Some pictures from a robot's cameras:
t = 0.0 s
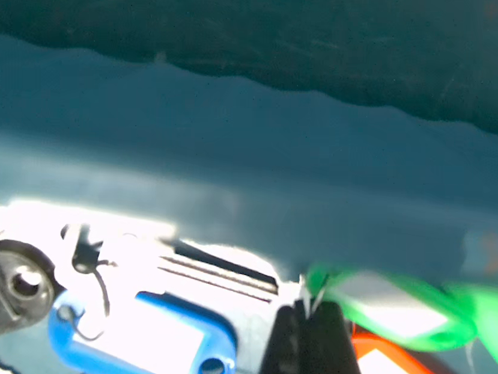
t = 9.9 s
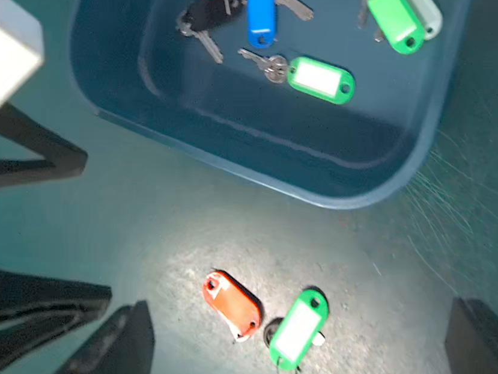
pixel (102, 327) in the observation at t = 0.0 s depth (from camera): 109 mm
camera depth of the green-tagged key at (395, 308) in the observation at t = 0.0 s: 91 mm
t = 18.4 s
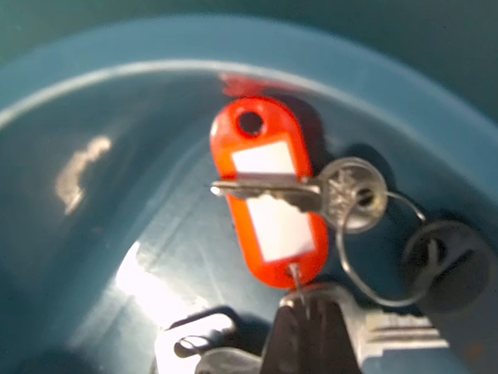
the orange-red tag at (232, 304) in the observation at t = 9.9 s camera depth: 305 mm
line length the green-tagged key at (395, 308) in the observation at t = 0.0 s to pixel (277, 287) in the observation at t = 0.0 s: 28 mm
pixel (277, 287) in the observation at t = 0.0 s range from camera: 104 mm
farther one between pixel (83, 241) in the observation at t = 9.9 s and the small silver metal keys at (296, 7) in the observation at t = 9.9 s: pixel (83, 241) in the observation at t = 9.9 s
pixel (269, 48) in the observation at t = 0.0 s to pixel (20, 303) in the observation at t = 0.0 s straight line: 83 mm
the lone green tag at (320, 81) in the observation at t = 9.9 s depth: 267 mm
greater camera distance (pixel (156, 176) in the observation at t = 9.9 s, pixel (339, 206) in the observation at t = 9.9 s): pixel (156, 176) in the observation at t = 9.9 s
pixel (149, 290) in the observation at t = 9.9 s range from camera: 338 mm
